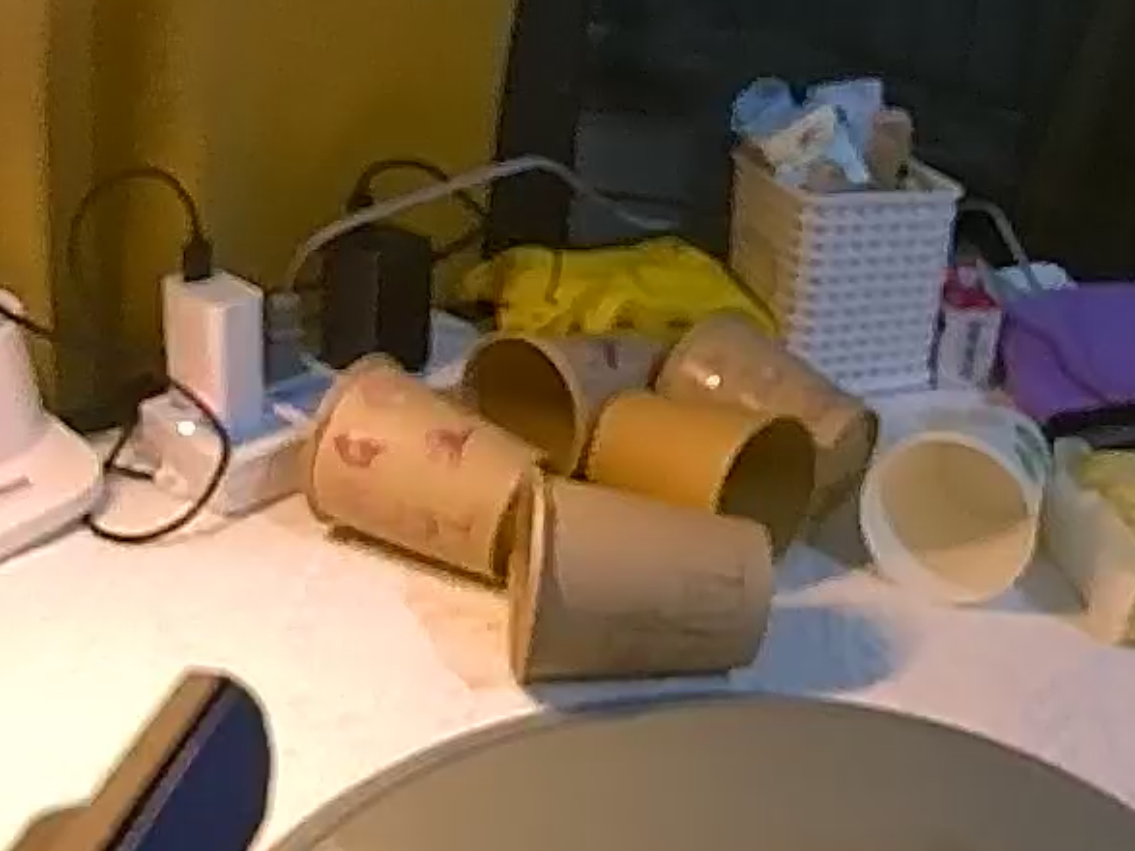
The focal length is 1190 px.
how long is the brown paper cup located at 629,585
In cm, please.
9 cm
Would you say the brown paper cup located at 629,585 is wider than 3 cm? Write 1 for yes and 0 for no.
1
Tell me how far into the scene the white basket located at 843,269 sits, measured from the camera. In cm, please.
61 cm
